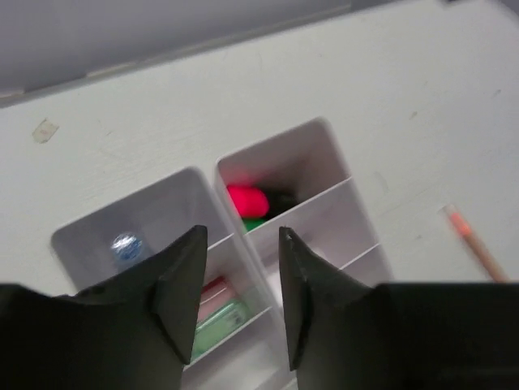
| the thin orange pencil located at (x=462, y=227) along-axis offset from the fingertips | 12.6 centimeters |
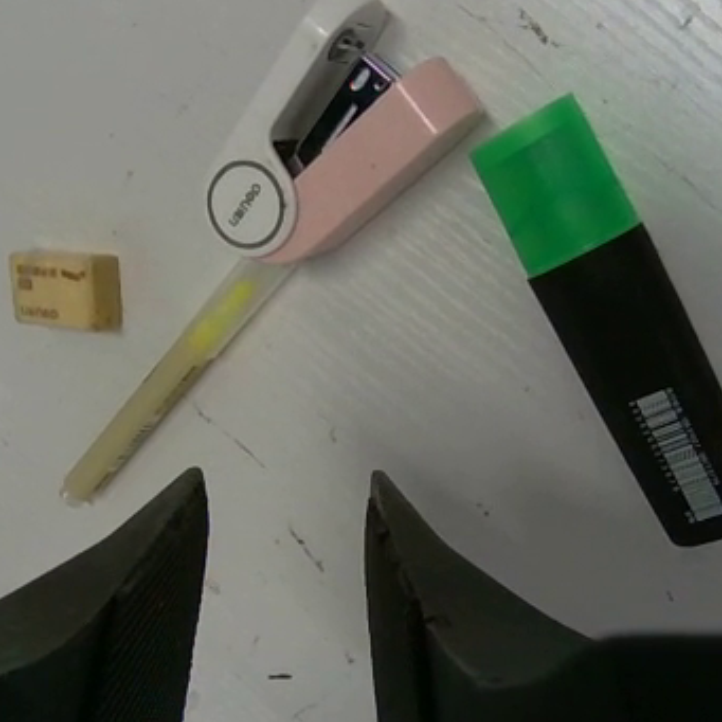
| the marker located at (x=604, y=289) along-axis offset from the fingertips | 5.1 centimeters |
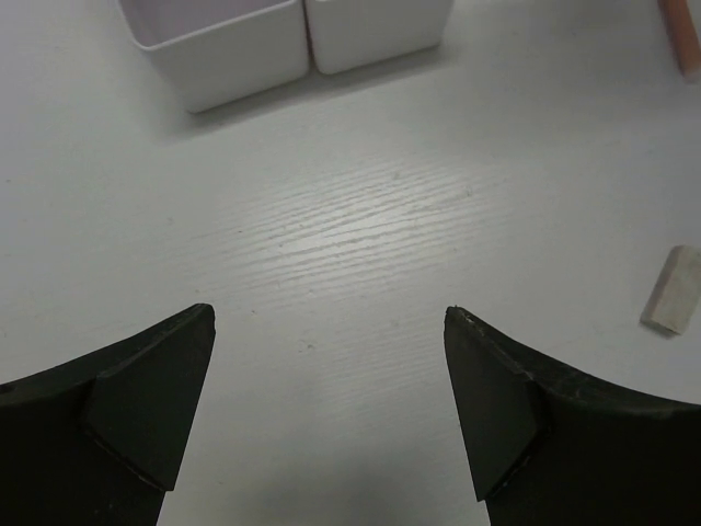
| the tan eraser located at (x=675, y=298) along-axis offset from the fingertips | 6.7 centimeters |
